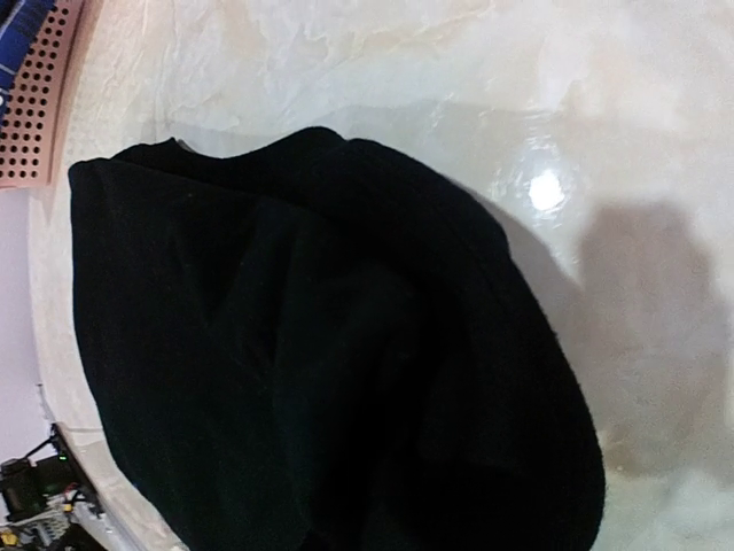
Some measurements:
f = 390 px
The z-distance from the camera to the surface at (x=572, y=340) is 3.9 inches.
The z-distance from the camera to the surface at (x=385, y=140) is 4.9 inches.
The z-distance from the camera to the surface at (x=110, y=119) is 9.7 inches.
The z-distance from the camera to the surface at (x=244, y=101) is 6.3 inches.
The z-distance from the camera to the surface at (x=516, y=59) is 3.9 inches.
